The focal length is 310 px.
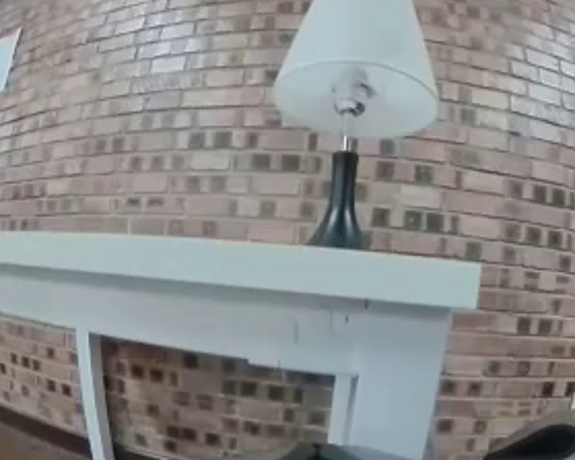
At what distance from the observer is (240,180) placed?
2.712ft

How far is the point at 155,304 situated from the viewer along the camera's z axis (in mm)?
188

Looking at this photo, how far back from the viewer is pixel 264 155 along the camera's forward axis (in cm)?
82.3

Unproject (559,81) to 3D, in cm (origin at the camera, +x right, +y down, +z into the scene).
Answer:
(79.5, -49.0, 72.4)

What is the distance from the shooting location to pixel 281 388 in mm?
755

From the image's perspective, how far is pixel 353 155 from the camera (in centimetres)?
39.7

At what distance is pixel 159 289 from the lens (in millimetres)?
185

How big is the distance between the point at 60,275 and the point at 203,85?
0.805m

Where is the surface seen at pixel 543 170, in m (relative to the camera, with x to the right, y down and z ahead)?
(0.696, -0.195, 0.711)

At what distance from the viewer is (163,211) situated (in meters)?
0.852

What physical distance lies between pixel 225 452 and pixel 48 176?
3.470 feet

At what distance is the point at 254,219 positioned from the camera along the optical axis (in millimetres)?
811

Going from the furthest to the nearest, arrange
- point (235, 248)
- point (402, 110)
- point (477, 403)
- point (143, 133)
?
point (143, 133) > point (477, 403) > point (402, 110) > point (235, 248)

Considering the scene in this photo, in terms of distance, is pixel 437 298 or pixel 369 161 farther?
pixel 369 161

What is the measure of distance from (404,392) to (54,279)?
0.840 feet

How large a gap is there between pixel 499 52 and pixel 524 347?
2.799 feet

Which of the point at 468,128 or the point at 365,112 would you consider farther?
the point at 468,128

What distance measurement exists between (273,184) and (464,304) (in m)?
0.704

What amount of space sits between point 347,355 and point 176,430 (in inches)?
35.10

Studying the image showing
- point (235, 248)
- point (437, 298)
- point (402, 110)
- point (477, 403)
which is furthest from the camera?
point (477, 403)

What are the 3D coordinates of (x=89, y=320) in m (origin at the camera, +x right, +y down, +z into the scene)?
(-0.146, 0.061, 0.202)

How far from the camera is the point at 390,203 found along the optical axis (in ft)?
2.507

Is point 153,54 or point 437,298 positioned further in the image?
point 153,54
